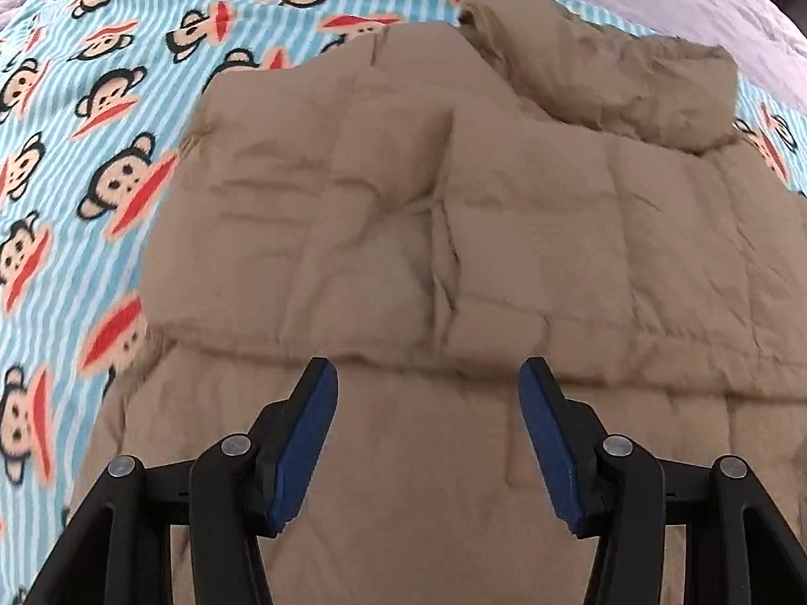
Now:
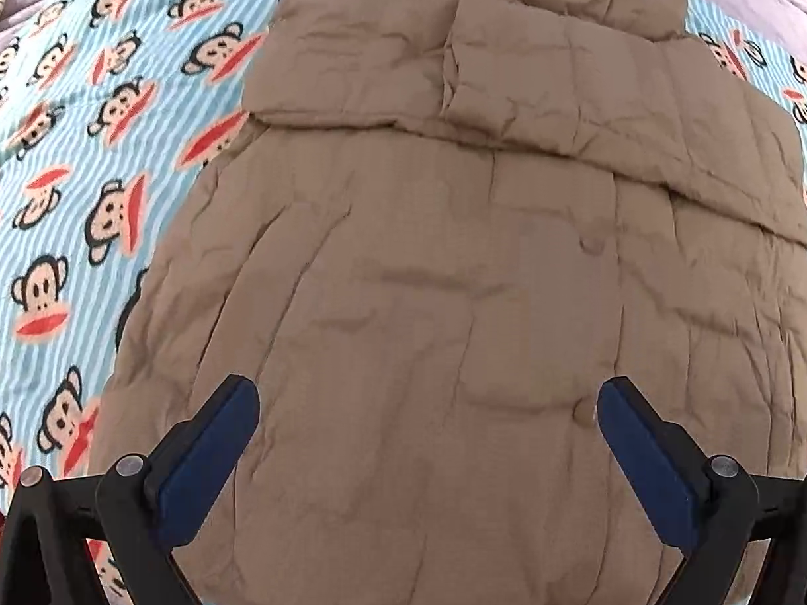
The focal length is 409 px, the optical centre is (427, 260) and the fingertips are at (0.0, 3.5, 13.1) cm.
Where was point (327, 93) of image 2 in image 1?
[257, 302]
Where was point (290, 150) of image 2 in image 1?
[211, 388]
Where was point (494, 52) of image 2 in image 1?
[512, 215]
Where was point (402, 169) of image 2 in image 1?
[378, 440]
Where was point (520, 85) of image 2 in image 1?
[553, 280]
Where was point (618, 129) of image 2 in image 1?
[682, 329]
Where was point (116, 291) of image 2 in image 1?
[43, 523]
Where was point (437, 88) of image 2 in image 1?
[424, 290]
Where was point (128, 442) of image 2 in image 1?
out of view
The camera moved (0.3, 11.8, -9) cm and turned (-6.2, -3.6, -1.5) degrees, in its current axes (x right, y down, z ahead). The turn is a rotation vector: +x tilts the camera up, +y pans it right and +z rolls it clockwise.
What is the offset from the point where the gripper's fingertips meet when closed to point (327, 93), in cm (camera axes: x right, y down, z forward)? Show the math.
In image 1: (257, 302)
Lens distortion: too large to triangulate
Depth by eye ≈ 27.2 cm
Right of the camera ≈ -7.2 cm
Down from the camera ≈ -12.1 cm
From the fingertips = (right, down, depth) - fingertips = (-7.2, -12.1, 27.2) - (0.0, 3.5, 13.1) = (-7.2, -15.6, 14.1) cm
Would the fingertips close on that exact spot? no
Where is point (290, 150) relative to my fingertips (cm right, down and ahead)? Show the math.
In image 1: (211, 388)
Lens distortion: too large to triangulate
Depth by eye ≈ 27.0 cm
Right of the camera ≈ -9.7 cm
Down from the camera ≈ -7.8 cm
From the fingertips = (right, down, depth) - fingertips = (-9.7, -7.8, 27.0) - (0.0, 3.5, 13.1) = (-9.7, -11.3, 13.9) cm
Would the fingertips close on that exact spot? no
